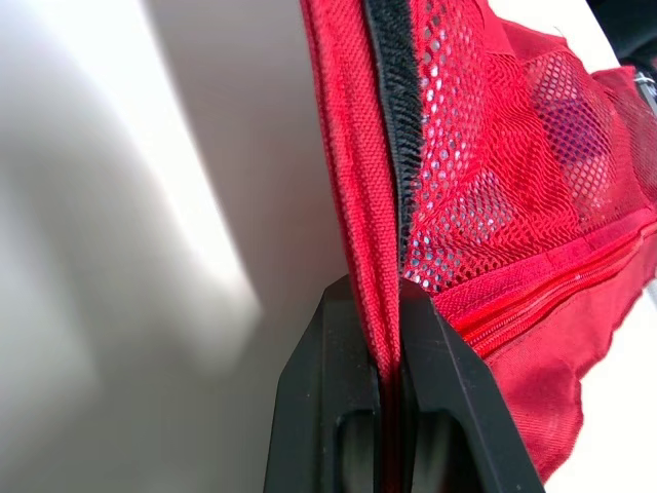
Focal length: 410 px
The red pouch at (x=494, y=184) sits 13.0 centimetres from the camera.
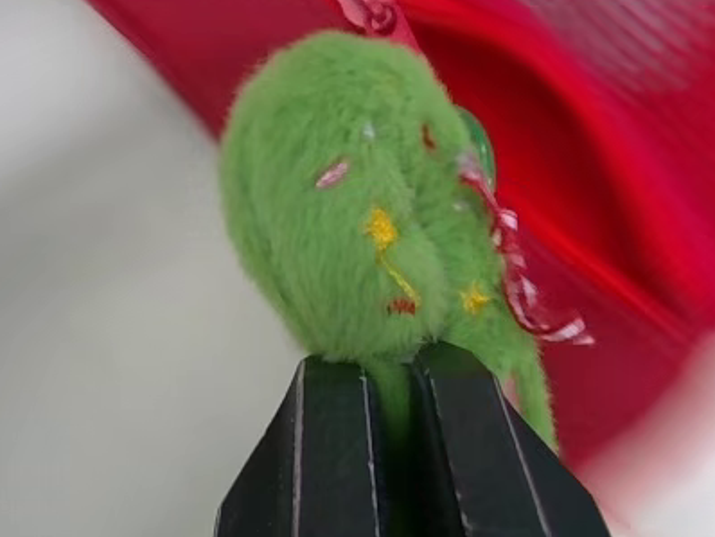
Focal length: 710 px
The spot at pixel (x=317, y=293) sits 8.1 centimetres from the camera.
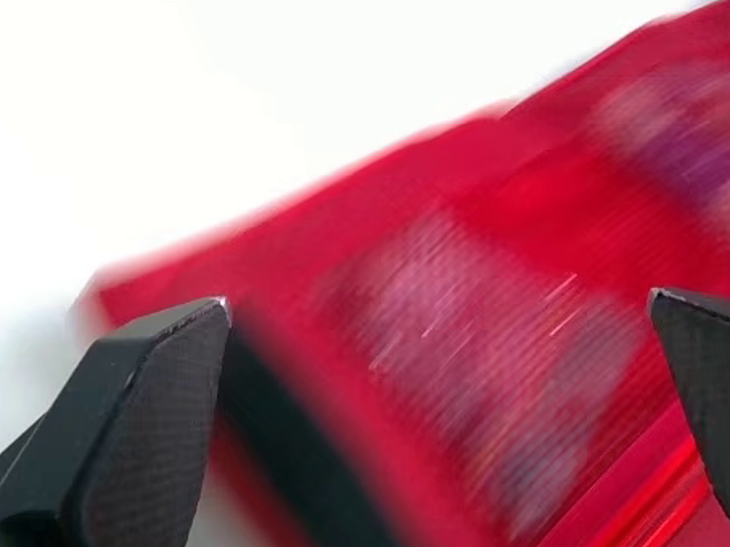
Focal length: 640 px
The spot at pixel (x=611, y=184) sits 22.1 centimetres from the camera.
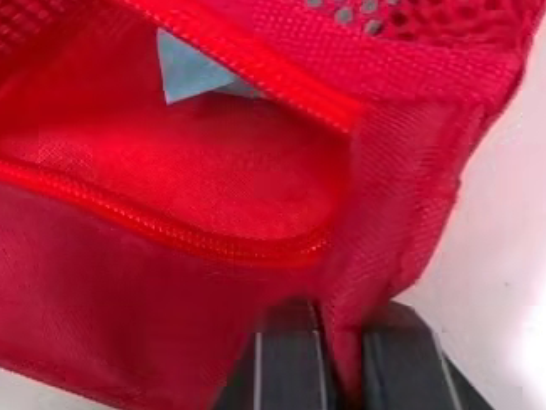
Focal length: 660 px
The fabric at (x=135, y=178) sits 12.6 centimetres from the camera.
